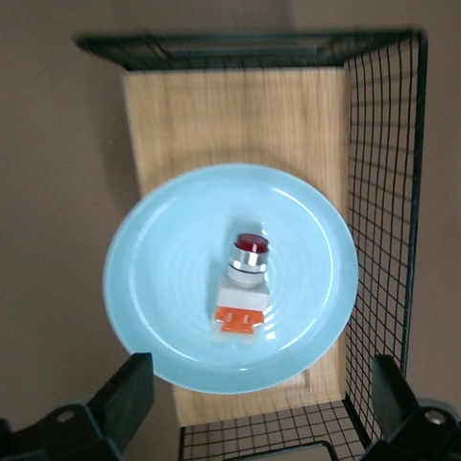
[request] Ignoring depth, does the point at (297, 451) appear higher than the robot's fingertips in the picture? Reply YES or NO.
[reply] NO.
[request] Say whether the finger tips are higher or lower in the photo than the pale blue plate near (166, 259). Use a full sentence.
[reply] In the photo, the finger tips appear lower than the pale blue plate near (166, 259).
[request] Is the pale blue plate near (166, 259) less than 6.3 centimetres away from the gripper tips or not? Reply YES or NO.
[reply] NO
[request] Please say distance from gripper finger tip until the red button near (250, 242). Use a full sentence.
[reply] The gap from the gripper tips to the red button near (250, 242) is around 11.1 centimetres.
